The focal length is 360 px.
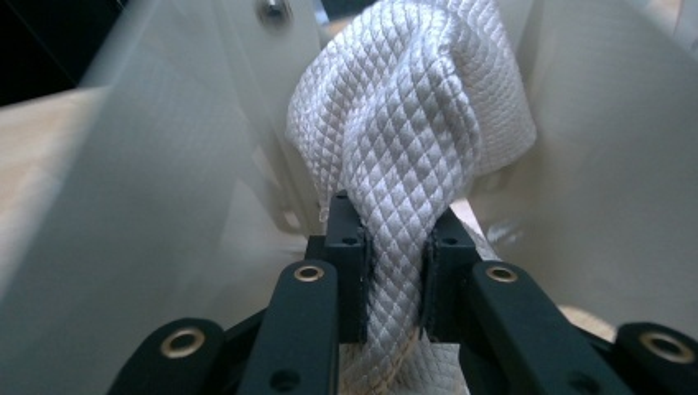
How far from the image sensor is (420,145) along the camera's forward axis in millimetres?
82

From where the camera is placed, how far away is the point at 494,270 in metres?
0.073

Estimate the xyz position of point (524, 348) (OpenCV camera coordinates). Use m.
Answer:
(0.026, 0.022, 0.053)

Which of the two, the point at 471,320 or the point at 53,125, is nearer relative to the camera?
the point at 471,320

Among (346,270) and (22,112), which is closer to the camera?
(346,270)

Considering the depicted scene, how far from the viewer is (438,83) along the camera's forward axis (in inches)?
3.14

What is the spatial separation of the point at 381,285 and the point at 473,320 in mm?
22

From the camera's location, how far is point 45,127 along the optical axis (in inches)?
11.72

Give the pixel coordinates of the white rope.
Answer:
[412,165]

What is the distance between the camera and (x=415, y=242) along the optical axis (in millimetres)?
82

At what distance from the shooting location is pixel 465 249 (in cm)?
7.7

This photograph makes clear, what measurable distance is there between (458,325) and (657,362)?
0.035m

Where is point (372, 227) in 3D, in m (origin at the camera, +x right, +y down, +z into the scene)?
(0.006, 0.007, 0.085)

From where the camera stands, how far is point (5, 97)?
98.1 cm

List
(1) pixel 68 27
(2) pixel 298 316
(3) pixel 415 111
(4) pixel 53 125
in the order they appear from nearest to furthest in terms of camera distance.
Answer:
(2) pixel 298 316 → (3) pixel 415 111 → (4) pixel 53 125 → (1) pixel 68 27

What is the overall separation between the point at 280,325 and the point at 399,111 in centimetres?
5.3

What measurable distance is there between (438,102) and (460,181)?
1.9cm

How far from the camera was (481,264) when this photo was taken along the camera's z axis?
0.075 meters
